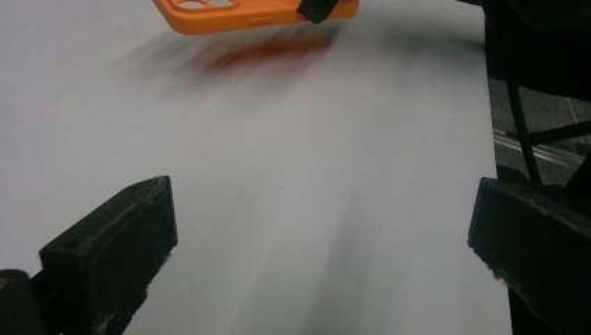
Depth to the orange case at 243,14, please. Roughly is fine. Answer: 20 centimetres
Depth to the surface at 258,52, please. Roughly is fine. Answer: 27 centimetres
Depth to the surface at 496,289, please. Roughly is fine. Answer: 16 centimetres
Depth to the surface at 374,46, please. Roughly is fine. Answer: 31 centimetres
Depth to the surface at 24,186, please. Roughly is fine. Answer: 16 centimetres
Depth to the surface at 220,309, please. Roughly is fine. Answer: 14 centimetres
